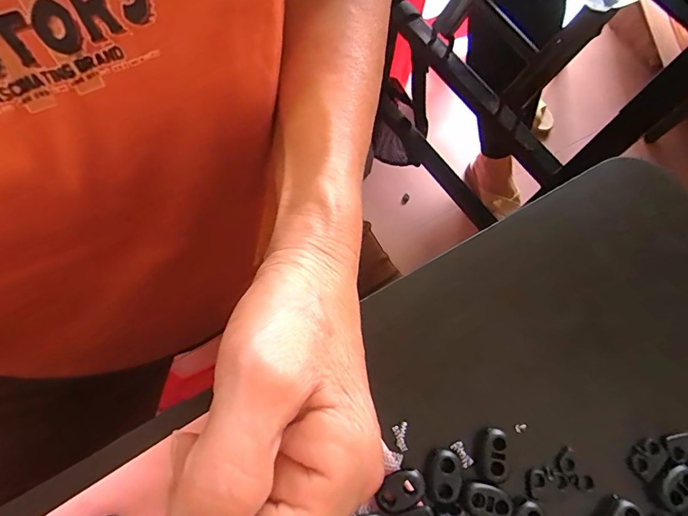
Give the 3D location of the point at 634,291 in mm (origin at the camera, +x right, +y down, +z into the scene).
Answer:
(191, 22, 283)

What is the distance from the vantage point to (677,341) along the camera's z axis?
281 millimetres

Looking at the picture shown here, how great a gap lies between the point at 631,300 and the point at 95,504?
324mm

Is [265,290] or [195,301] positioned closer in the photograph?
[265,290]

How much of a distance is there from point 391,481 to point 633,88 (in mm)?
1392

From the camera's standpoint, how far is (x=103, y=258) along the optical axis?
0.23m

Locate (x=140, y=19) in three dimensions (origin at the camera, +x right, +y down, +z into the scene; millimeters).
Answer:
(-71, -83, 151)

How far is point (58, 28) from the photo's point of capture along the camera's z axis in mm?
142

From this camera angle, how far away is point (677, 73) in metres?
0.38

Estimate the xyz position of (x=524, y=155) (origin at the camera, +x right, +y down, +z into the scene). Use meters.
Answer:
(0.222, -0.126, 0.528)

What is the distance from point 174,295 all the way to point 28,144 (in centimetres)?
15.0

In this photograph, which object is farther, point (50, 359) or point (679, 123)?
point (679, 123)

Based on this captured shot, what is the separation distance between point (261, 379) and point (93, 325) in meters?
0.21

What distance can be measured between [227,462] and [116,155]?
0.448 ft

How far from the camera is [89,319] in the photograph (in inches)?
10.50

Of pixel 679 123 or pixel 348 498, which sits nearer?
pixel 348 498

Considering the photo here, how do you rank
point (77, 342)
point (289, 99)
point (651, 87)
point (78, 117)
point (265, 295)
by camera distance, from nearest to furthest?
point (265, 295)
point (78, 117)
point (289, 99)
point (77, 342)
point (651, 87)

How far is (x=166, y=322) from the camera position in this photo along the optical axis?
31.8 cm

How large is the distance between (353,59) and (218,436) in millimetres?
189

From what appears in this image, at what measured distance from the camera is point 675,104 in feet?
1.38

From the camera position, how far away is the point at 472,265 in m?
0.42

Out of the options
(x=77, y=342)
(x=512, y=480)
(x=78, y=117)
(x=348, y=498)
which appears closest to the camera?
(x=348, y=498)

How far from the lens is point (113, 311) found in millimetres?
272
